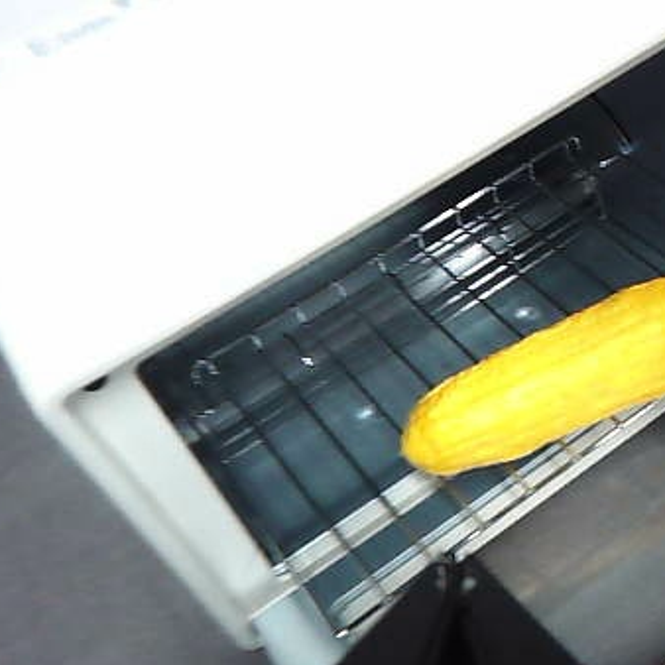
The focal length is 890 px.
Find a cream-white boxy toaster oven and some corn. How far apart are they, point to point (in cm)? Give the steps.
Cream-white boxy toaster oven: at (258, 195), depth ≈ 27.9 cm
Corn: at (648, 339), depth ≈ 32.8 cm
Gap across the image ≈ 13.8 cm
Depth gap = 32.8 - 27.9 = 4.9 cm
Distance = sqrt(gap across the image^2 + depth gap^2) = sqrt(13.8^2 + 4.9^2) = 14.6 cm
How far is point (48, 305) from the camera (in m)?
0.265
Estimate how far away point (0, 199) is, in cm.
30.2
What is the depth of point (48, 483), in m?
0.488
